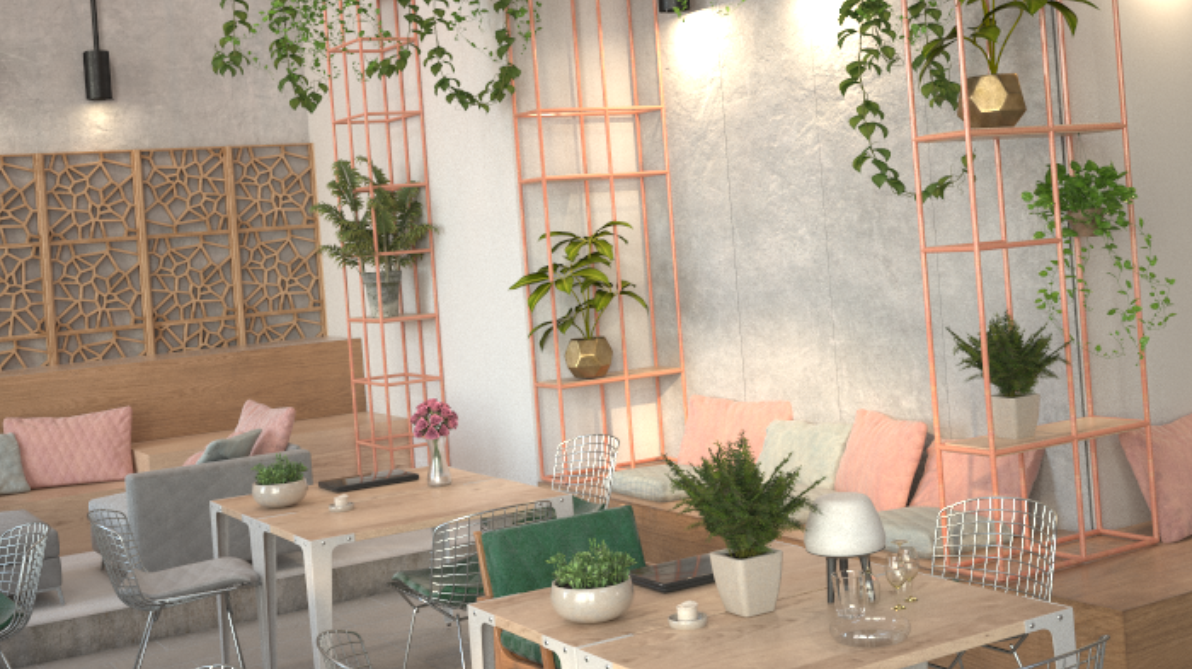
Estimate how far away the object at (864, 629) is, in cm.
404.5
